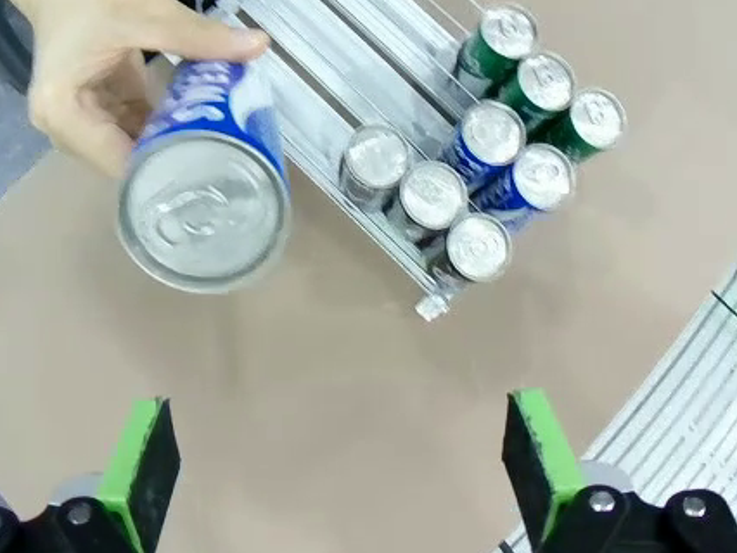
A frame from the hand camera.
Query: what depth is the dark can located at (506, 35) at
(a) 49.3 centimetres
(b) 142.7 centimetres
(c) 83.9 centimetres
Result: (a)
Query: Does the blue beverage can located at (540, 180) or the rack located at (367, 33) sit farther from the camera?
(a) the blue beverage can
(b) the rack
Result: (b)
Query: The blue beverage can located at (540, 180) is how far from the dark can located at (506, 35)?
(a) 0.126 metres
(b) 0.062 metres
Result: (a)
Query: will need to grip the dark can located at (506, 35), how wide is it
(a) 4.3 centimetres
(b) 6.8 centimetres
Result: (a)
